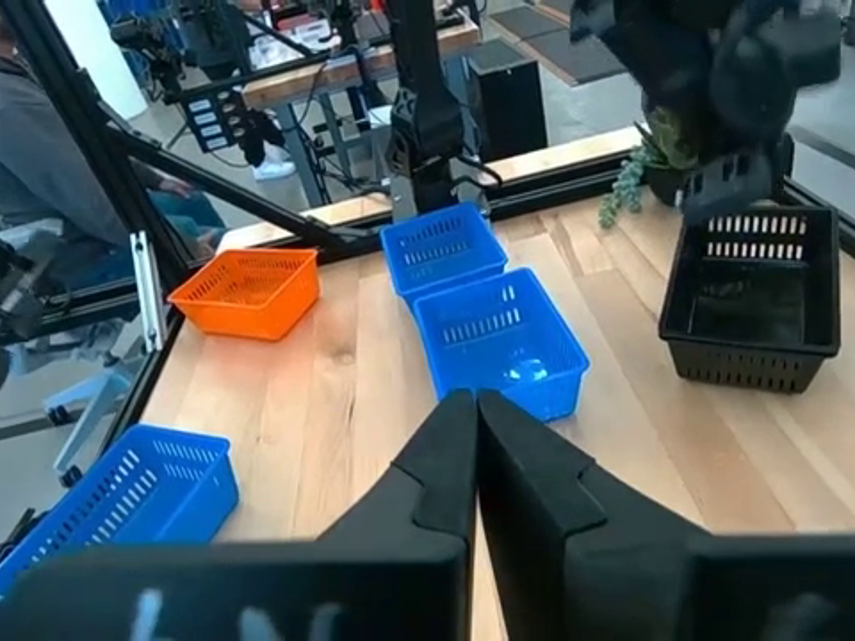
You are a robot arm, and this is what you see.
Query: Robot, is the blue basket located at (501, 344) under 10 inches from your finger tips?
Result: No.
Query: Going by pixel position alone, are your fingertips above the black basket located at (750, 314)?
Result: No.
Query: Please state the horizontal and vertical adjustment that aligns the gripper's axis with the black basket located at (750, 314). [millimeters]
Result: Right by 257 millimeters, then down by 107 millimeters.
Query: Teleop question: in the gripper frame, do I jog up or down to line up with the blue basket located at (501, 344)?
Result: Down.
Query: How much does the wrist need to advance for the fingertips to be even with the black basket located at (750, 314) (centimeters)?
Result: 35.1 centimeters.
